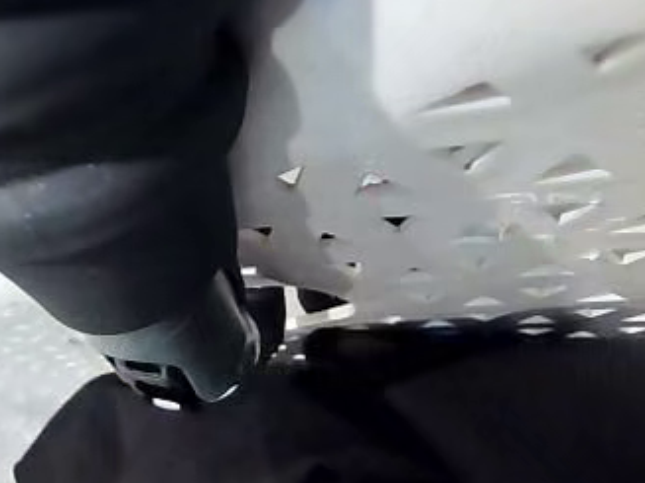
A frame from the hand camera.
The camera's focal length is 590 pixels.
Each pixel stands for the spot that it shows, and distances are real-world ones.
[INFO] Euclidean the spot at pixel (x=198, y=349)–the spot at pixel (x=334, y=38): 0.05 m
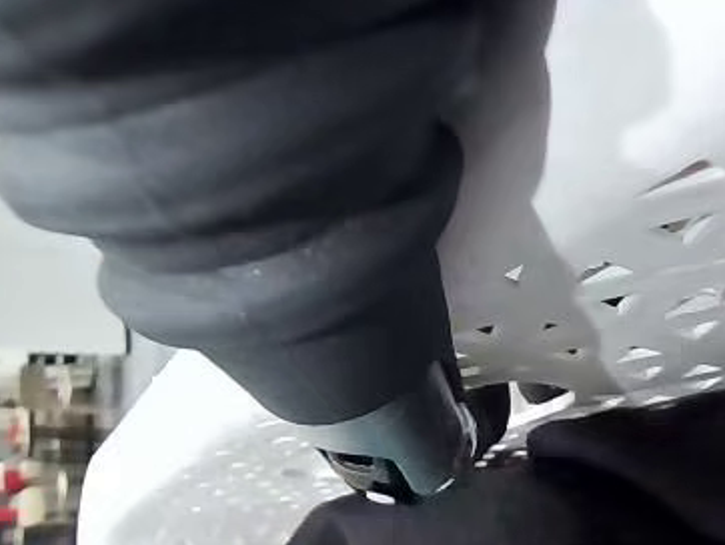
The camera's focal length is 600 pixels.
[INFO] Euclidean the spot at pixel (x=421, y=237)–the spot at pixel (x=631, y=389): 0.08 m
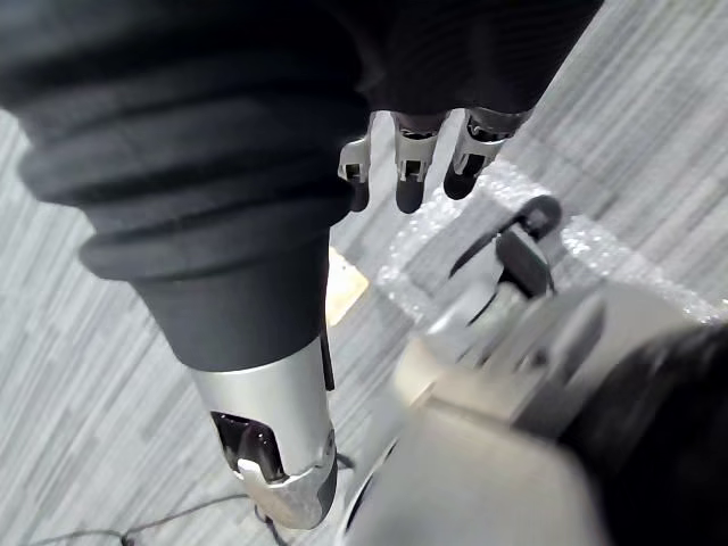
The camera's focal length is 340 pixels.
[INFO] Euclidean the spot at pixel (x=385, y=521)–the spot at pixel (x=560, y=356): 0.08 m
